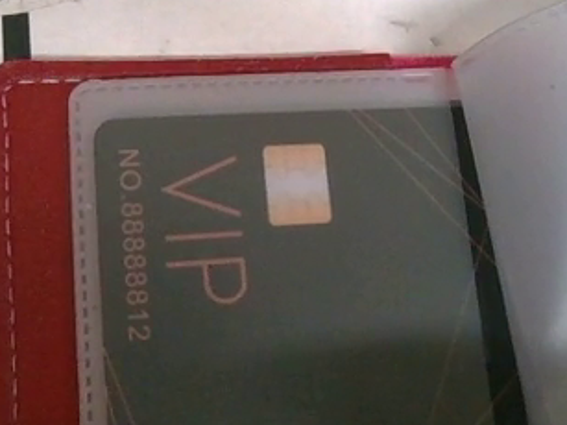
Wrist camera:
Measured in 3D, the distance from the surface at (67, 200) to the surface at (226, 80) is 27 millimeters.
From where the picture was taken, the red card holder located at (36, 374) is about 90 millimeters away.
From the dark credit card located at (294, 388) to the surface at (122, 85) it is 46 millimeters.
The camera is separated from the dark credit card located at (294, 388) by 92 millimeters.
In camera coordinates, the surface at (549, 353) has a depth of 96 millimeters.
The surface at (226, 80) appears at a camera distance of 101 millimeters.
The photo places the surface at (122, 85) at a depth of 99 millimeters.
